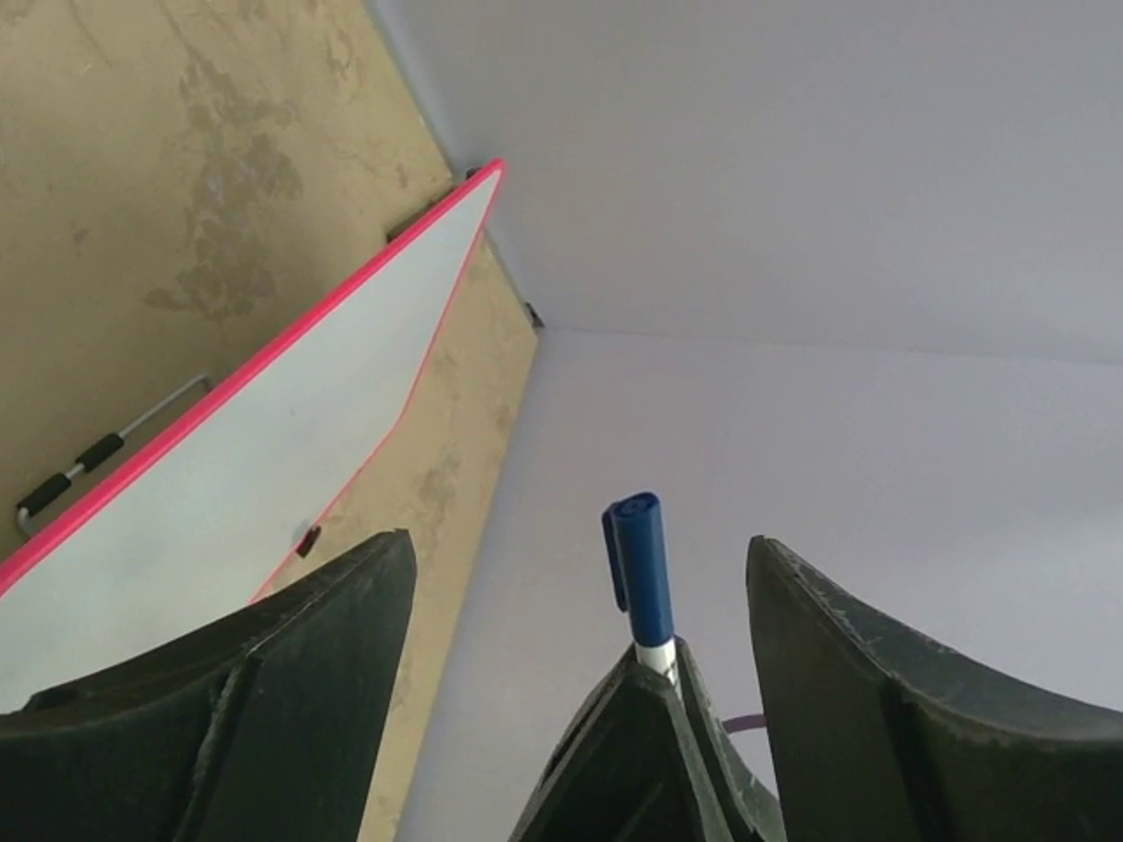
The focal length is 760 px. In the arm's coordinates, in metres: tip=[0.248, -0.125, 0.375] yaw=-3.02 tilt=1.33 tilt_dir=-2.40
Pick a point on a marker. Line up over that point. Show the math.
Marker: pixel (634, 516)
Going straight down, the gripper lands: left of the image
Error right in the image ≈ 0.025 m
Error up in the image ≈ -0.002 m
Image right, in the arm's axes = (cos(yaw), sin(yaw)) = (cos(-3.02), sin(-3.02)) = (-0.993, -0.121)
Image up, in the arm's axes = (-sin(yaw), cos(yaw)) = (0.121, -0.993)
Move = error right · image right + error up · image up = 0.025 · (-0.993, -0.121) + (-0.002) · (0.121, -0.993) = (-0.025, -0.001) m
Goal = tip + move = (0.248, -0.125) + (-0.025, -0.001) = (0.223, -0.126) m
Length of the move = √((-0.025)² + (-0.001)²) = 0.025 m
Lined up before moving (within 0.02 m)? 0.025 ≥ 0.02, so no
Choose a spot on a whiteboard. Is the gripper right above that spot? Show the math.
Whiteboard: pixel (158, 556)
Going straight down, the gripper lands: left of the image
Error right in the image ≈ 0.103 m
Error up in the image ≈ -0.075 m
Image right, in the arm's axes = (cos(yaw), sin(yaw)) = (cos(-3.02), sin(-3.02)) = (-0.993, -0.121)
Image up, in the arm's axes = (-sin(yaw), cos(yaw)) = (0.121, -0.993)
Move = error right · image right + error up · image up = 0.103 · (-0.993, -0.121) + (-0.075) · (0.121, -0.993) = (-0.111, 0.062) m
Goal = tip + move = (0.248, -0.125) + (-0.111, 0.062) = (0.137, -0.063) m
Length of the move = √((-0.111)² + 0.062²) = 0.127 m
Lined up (within 0.02 m)? 0.127 ≥ 0.02, so no
